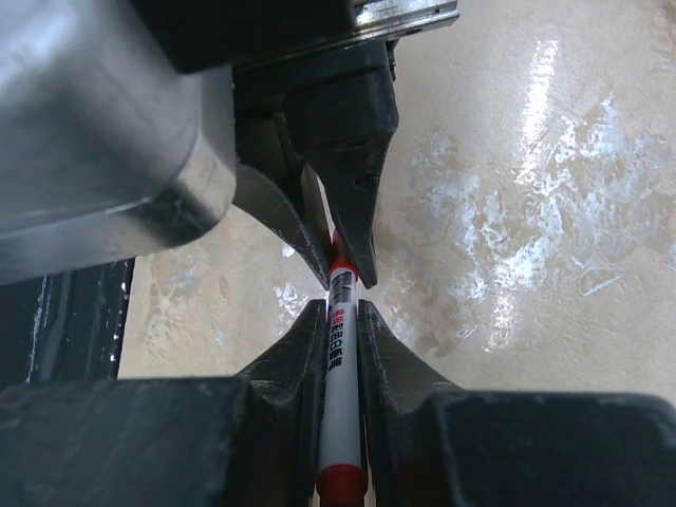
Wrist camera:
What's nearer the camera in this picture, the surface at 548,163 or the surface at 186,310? surface at 548,163
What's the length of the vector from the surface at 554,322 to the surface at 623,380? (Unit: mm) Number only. 42
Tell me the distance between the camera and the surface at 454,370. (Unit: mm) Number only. 223
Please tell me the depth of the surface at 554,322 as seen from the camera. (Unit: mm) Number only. 212
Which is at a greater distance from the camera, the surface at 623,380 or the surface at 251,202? surface at 623,380
